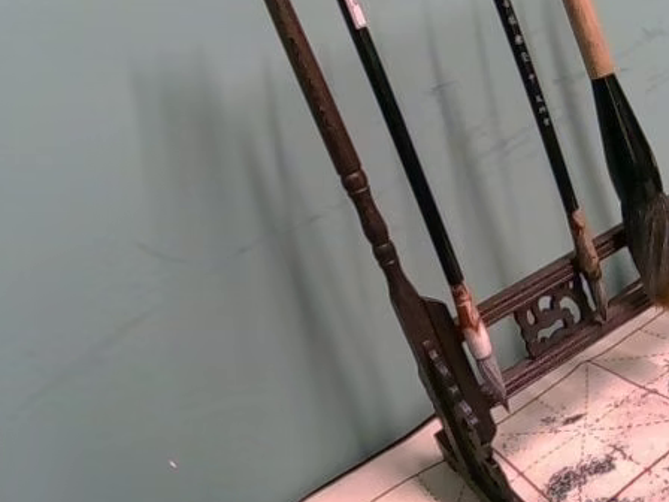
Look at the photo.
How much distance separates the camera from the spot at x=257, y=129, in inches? Approx. 22.1 inches.
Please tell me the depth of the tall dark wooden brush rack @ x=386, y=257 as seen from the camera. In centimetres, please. Approx. 40.3 centimetres.
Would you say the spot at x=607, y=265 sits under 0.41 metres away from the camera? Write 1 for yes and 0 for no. 0
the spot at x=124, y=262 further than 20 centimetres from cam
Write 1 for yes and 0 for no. 1
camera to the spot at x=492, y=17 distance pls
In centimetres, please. Approx. 58.9 centimetres.
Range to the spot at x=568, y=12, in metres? Approx. 0.415 metres.
